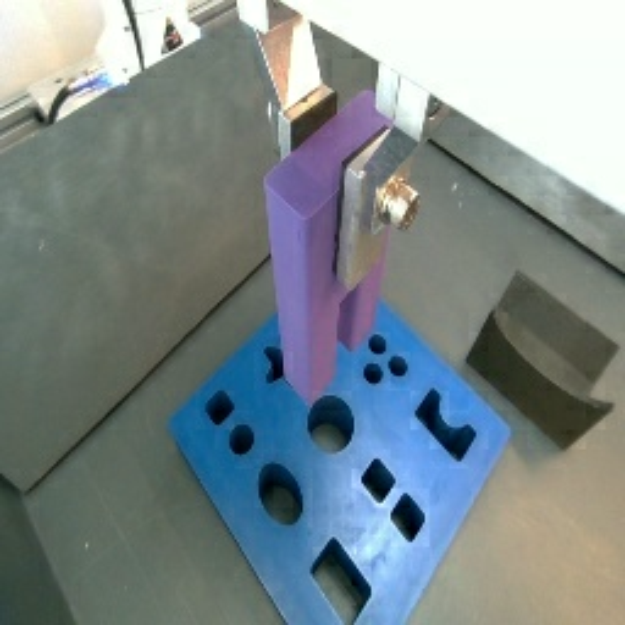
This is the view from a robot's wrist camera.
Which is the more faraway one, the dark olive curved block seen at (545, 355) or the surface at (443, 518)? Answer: dark olive curved block seen at (545, 355)
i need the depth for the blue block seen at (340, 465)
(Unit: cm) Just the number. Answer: 34.1
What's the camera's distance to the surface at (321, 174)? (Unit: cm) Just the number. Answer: 12.9
